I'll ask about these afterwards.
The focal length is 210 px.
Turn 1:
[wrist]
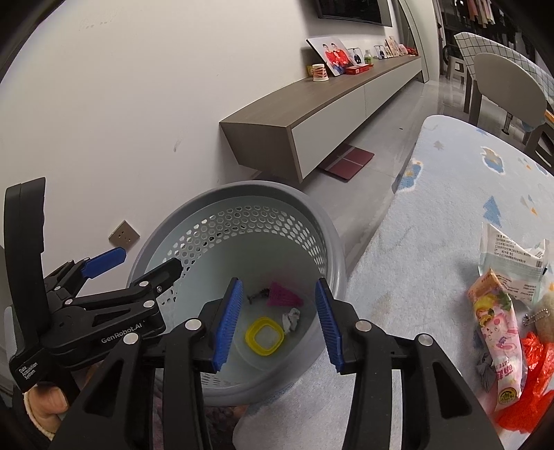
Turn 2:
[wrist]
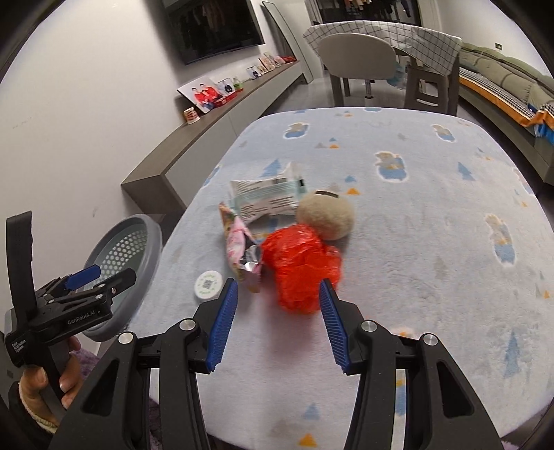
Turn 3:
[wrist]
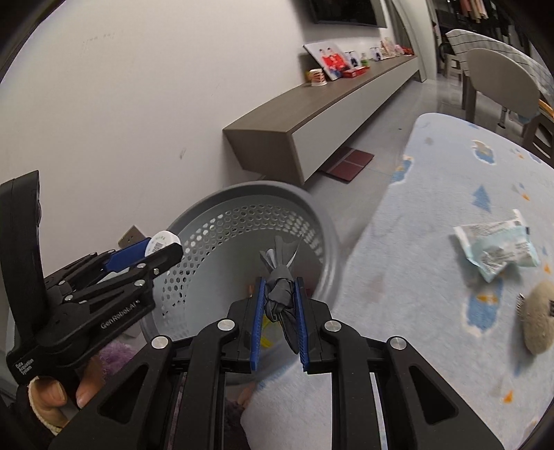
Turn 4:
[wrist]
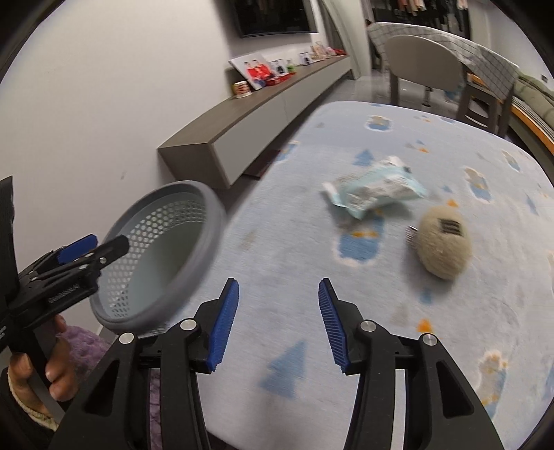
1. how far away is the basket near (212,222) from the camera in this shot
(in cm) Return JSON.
{"answer_cm": 24.6}
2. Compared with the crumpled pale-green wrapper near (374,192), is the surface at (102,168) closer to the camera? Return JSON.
{"answer": false}
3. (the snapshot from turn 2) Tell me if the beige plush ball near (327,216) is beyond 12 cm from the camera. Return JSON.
{"answer": true}
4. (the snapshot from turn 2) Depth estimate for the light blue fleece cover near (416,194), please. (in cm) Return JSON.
{"answer_cm": 25.2}
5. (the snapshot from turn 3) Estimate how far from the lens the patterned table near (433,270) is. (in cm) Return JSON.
{"answer_cm": 16.8}
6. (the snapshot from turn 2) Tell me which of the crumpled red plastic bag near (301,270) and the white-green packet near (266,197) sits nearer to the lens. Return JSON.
{"answer": "crumpled red plastic bag"}
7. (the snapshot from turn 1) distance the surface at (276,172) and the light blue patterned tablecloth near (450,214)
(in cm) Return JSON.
{"answer_cm": 58.3}
